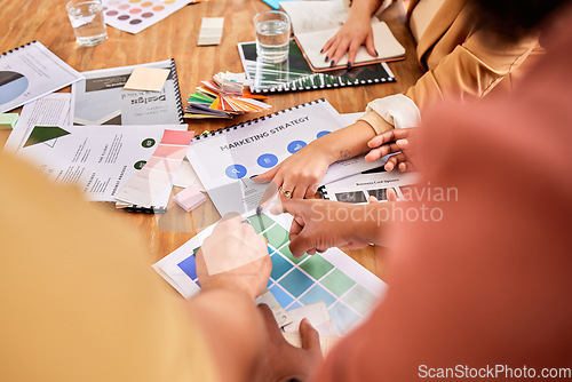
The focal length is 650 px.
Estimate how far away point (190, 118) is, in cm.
100.2
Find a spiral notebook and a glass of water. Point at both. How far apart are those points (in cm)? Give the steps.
Spiral notebook: pixel (262, 153), depth ≈ 94.6 cm
Glass of water: pixel (272, 36), depth ≈ 109.3 cm
Difference across the image ≈ 20.7 cm
Depth difference = 109.3 - 94.6 = 14.7 cm
Straight-line distance = √(difference across the image² + depth difference²) = √(20.7² + 14.7²) = 25.4 cm
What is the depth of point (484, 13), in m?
0.566
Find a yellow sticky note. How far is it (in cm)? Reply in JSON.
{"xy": [147, 79], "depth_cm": 108.8}
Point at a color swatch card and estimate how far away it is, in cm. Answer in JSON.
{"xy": [291, 275], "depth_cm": 81.3}
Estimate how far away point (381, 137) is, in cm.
94.2
